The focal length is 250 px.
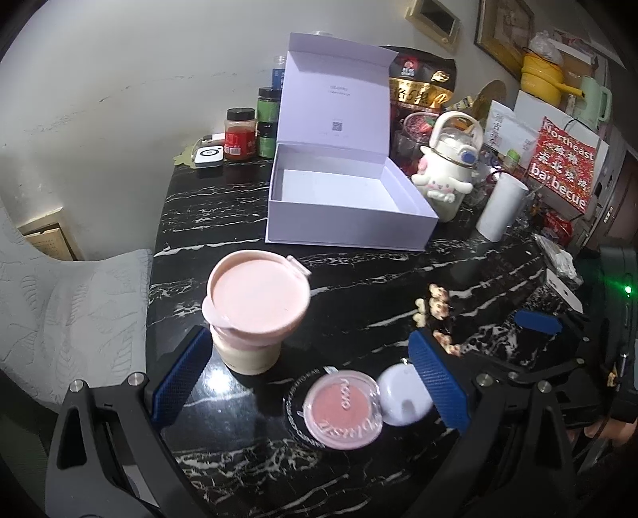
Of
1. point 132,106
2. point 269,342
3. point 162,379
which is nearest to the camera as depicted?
point 162,379

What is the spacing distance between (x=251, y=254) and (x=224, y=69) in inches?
21.77

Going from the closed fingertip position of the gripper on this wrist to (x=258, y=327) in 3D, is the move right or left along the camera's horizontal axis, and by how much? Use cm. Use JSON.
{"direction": "left", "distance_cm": 2.6}

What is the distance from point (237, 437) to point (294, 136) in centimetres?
45.9

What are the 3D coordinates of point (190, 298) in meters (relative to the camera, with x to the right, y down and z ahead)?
(-0.123, 0.044, 0.226)

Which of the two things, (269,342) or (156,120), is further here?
(156,120)

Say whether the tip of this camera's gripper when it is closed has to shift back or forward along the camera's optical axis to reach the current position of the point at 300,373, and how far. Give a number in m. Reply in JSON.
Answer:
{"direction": "forward", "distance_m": 0.058}

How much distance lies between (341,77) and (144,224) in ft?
2.166

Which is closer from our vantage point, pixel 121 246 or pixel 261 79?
pixel 261 79

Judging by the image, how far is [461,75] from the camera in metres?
0.591

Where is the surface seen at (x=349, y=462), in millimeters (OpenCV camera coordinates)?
(29, 156, 134)

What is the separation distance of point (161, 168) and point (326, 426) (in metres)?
0.672

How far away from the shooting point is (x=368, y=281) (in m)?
0.277

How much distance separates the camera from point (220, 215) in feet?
1.097

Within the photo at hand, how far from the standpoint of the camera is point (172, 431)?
0.130 metres

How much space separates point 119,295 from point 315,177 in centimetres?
58.2

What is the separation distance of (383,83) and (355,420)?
0.572m

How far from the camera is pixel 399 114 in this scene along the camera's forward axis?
47.6 centimetres

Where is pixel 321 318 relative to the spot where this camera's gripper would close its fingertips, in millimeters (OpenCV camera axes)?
(10, 27, 102)

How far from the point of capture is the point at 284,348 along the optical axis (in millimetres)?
204

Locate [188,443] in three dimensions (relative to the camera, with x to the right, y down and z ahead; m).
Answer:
(-0.093, 0.143, 0.126)

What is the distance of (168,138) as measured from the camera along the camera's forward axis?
493mm

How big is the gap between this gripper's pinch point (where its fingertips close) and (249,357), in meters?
0.058

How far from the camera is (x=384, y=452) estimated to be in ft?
0.459

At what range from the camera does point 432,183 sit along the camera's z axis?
34.0cm

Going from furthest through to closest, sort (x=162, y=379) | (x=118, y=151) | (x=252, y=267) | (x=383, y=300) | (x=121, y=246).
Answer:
(x=121, y=246), (x=118, y=151), (x=383, y=300), (x=252, y=267), (x=162, y=379)
